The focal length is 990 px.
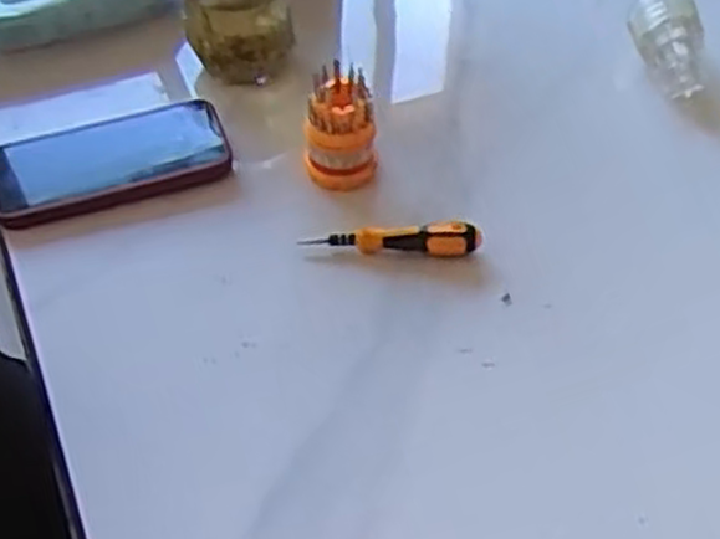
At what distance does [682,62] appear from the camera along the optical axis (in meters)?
0.737

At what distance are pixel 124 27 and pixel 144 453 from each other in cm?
40.7

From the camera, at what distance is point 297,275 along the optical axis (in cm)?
63.5

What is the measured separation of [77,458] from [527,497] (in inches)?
9.93

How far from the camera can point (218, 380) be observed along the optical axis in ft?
1.921

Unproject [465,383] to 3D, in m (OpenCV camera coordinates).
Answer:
(0.061, 0.066, 0.572)

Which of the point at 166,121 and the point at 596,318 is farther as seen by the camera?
the point at 166,121

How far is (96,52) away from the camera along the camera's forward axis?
0.819m

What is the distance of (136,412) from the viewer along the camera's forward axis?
1.891ft

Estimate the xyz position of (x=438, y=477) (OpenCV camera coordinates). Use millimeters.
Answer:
(42, 111, 528)

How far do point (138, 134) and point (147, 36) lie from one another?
14.7 centimetres

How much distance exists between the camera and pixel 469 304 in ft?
2.006

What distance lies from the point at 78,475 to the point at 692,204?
42.8 cm

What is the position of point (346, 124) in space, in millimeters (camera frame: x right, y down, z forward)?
(-9, -95, 650)

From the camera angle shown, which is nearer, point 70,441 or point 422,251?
point 70,441

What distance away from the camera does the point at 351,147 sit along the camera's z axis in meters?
0.659

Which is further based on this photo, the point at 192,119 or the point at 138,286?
the point at 192,119

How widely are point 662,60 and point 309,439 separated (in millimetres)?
409

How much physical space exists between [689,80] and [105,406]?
0.480m

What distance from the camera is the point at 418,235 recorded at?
63.4 cm

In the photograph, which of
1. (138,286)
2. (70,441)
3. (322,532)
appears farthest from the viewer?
(138,286)

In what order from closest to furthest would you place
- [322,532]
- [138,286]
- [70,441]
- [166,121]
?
[322,532] → [70,441] → [138,286] → [166,121]

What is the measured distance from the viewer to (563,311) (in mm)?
605
